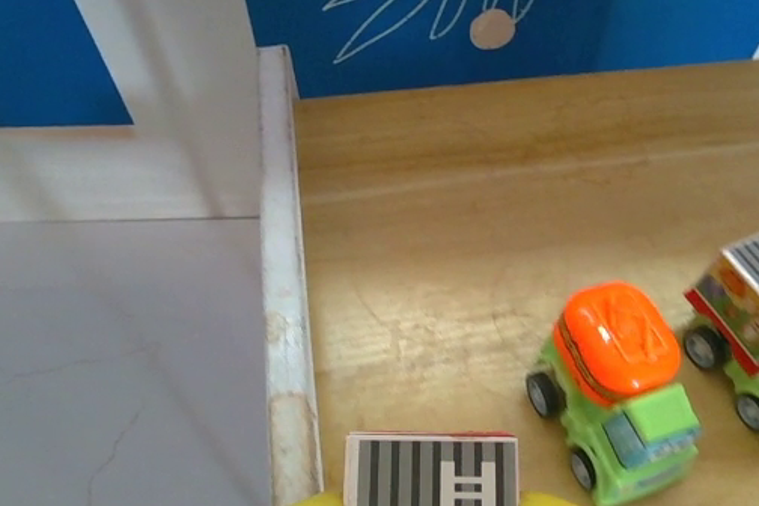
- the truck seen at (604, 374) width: 3.6 cm.
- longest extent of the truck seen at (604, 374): 5.3 cm.
